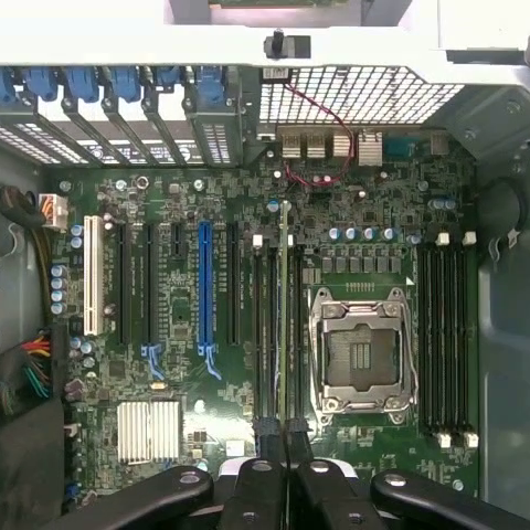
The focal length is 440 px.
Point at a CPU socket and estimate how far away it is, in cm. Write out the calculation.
Position in the image: (362, 339)
Opposite edges: (363, 300), (363, 412)
Size in the image = 412 − 300 = 112 px
Actual size ≈ 8.3 cm
Distance = focal length × actual size / size in the image = 440 × 8.3 / 112 = 32.6 cm
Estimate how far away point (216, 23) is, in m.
0.342
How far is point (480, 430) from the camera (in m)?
0.329
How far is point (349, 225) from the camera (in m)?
0.331
